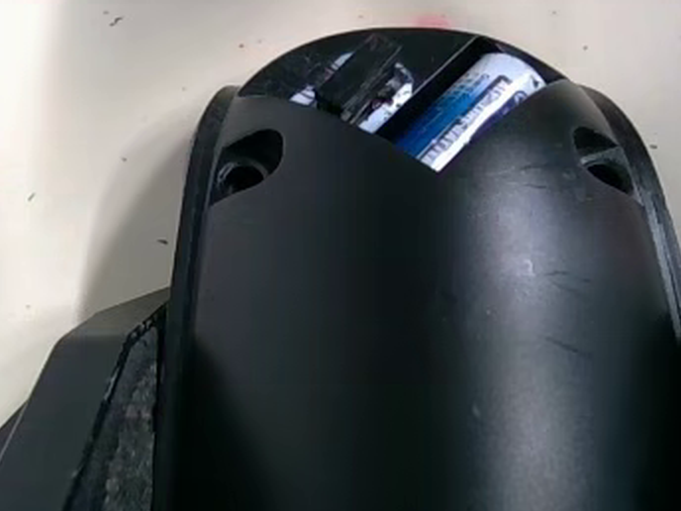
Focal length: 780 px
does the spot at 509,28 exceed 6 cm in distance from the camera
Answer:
Yes.
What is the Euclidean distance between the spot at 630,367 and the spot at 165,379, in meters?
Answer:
About 0.047 m, straight-line.
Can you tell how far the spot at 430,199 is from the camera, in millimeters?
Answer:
It's about 85 mm away.
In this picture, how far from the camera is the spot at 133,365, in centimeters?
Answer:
Depth: 7.4 cm.
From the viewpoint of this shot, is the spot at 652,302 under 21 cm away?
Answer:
Yes.
